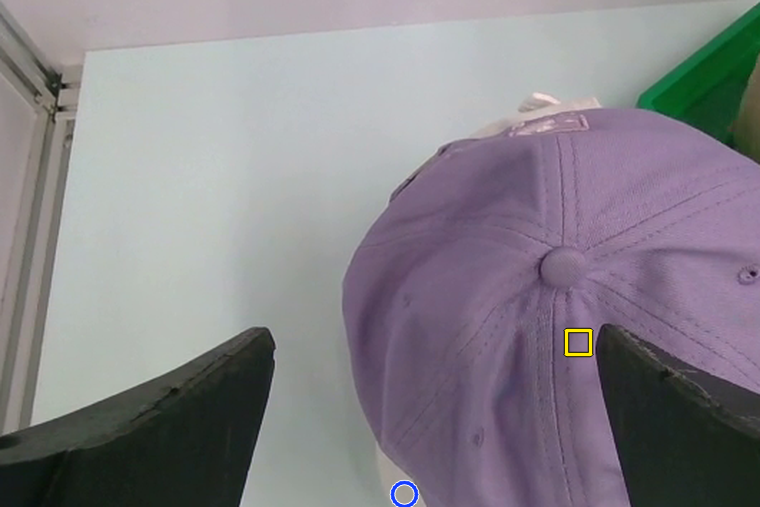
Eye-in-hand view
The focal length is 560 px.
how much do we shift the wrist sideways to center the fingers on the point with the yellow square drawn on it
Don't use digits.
Right: five centimetres.
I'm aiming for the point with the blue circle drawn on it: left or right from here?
Left.
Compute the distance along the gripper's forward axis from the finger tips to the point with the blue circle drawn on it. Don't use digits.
Four centimetres.
